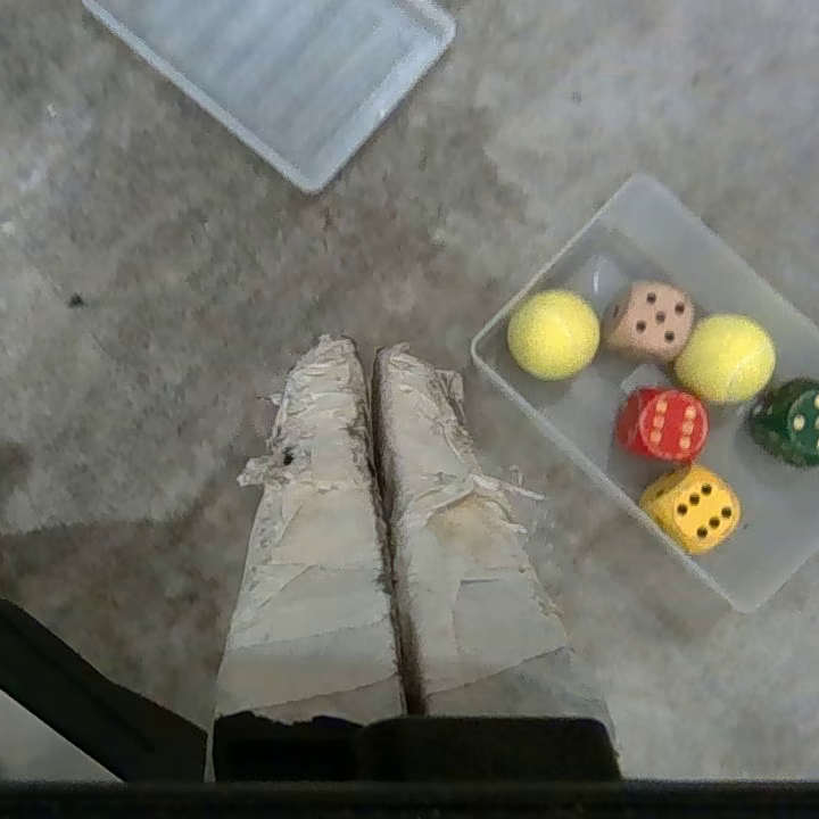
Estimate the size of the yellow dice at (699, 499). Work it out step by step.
Physical size ≈ 5.2 cm
Edge pixels: (667, 532), (720, 479)
Apparent size = √((720 - 667)² + (532 - 479)²) = 75 px
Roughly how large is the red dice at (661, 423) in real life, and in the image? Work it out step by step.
Physical size ≈ 5.0 cm
Edge pixels: (655, 458), (669, 389)
Apparent size = √((669 - 655)² + (458 - 389)²) = 70 px
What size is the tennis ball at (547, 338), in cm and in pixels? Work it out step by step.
Physical size ≈ 6.1 cm
Edge pixels: (517, 361), (589, 307)
Apparent size = √((589 - 517)² + (361 - 307)²) = 90 px
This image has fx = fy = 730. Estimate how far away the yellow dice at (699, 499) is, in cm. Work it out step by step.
Distance from the camera = focal length × physical size / apparent size = 730 × 5.2 / 75 = 50.6 cm
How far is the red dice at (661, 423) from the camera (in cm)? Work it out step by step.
Distance from the camera = focal length × physical size / apparent size = 730 × 5.0 / 70 = 52.1 cm
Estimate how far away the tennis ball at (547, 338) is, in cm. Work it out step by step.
Distance from the camera = focal length × physical size / apparent size = 730 × 6.1 / 90 = 49.5 cm
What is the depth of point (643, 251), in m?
0.53
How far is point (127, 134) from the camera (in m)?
0.61
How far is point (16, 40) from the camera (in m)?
0.62
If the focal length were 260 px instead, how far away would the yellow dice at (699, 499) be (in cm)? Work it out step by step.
Distance from the camera = focal length × physical size / apparent size = 260 × 5.2 / 75 = 18.0 cm
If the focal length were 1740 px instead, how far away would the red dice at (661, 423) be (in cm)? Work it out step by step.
Distance from the camera = focal length × physical size / apparent size = 1740 × 5.0 / 70 = 124.3 cm
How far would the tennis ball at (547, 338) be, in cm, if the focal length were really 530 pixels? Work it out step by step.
Distance from the camera = focal length × physical size / apparent size = 530 × 6.1 / 90 = 35.9 cm
